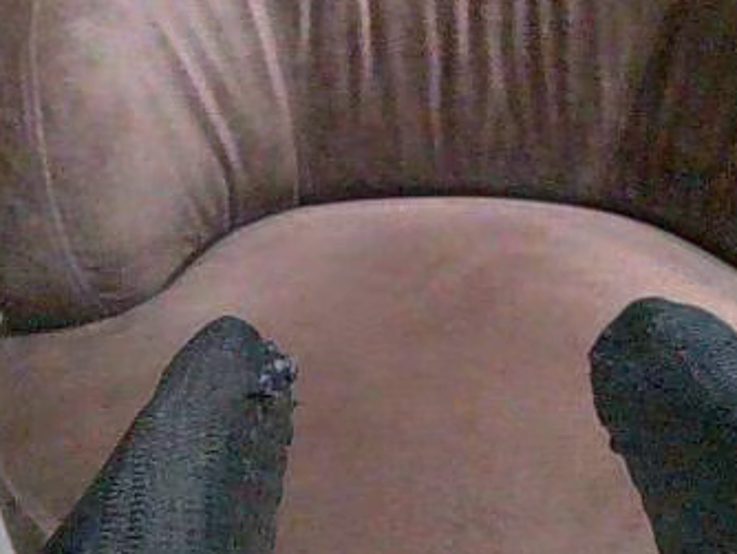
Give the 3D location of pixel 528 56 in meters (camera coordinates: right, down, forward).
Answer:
(0.153, -0.211, 0.867)

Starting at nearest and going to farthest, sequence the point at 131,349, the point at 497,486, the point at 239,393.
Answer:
1. the point at 239,393
2. the point at 497,486
3. the point at 131,349

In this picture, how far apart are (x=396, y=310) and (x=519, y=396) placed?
0.437ft

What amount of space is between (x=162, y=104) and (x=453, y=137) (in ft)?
0.96

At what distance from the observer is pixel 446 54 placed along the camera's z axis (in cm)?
86.2

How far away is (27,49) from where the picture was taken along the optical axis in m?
0.64

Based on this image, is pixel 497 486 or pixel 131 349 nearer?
pixel 497 486

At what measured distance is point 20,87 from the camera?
0.64m

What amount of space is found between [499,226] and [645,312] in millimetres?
762

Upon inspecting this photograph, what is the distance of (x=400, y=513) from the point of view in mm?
549

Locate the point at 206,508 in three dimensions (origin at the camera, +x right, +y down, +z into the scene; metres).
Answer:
(-0.012, 0.018, 0.068)

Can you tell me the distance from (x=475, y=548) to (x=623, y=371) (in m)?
0.47

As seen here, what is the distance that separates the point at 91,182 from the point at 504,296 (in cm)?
33.0

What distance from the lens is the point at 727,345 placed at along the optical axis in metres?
0.08

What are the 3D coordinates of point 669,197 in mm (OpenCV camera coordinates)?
(295, -78, 880)

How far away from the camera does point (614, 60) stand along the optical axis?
861mm

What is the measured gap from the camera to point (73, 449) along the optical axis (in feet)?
2.00

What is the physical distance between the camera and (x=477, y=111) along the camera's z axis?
880 millimetres

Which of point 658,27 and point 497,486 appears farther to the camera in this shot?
point 658,27

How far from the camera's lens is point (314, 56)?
2.754 ft

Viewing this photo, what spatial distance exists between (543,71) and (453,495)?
47.1 cm

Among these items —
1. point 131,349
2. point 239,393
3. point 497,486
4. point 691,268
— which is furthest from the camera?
point 691,268
